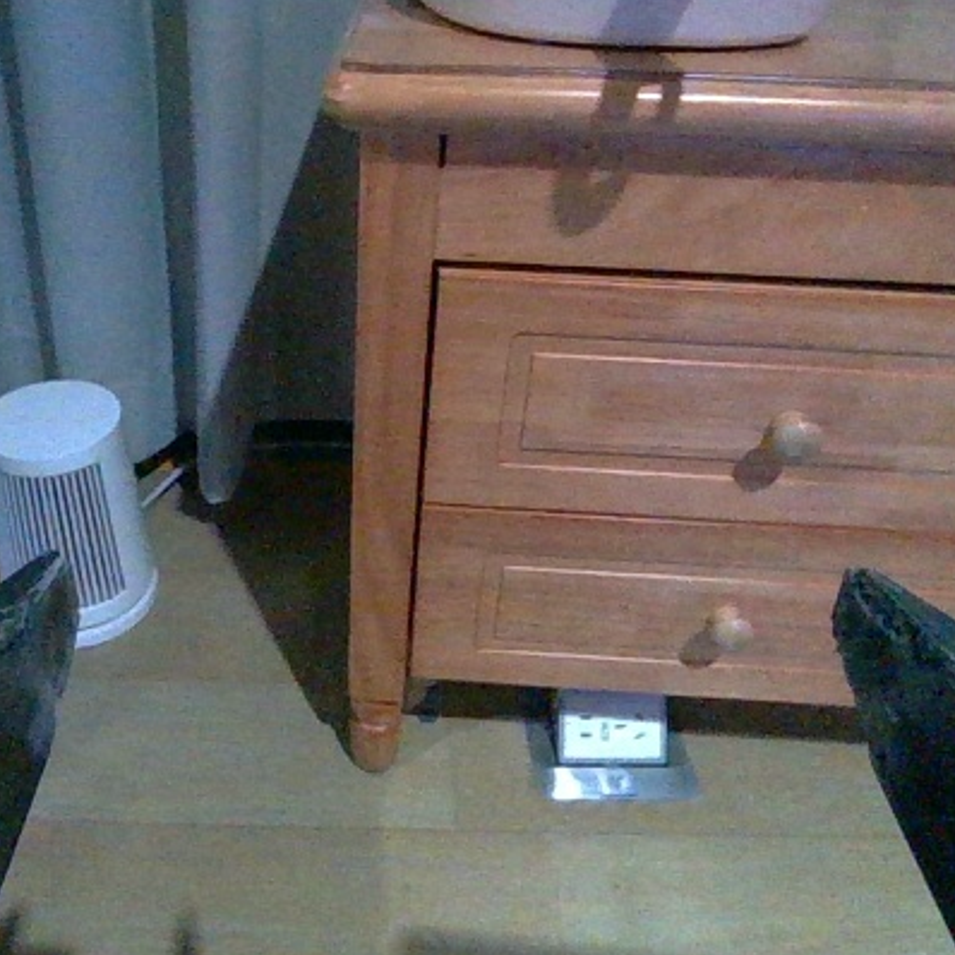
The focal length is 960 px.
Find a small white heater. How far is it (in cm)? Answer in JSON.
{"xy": [58, 471], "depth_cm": 72.4}
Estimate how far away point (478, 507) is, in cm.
52.2
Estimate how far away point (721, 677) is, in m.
0.577
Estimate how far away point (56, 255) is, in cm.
80.5
